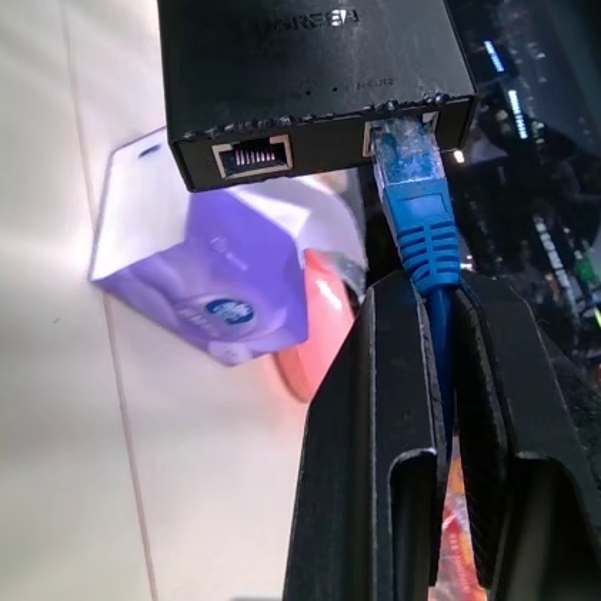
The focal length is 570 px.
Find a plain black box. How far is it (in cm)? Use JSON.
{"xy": [309, 37], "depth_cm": 11.6}
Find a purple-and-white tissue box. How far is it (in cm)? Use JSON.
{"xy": [209, 273], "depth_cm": 30.5}
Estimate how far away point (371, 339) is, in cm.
7.7
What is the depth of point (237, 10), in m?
0.118
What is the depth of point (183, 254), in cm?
28.8
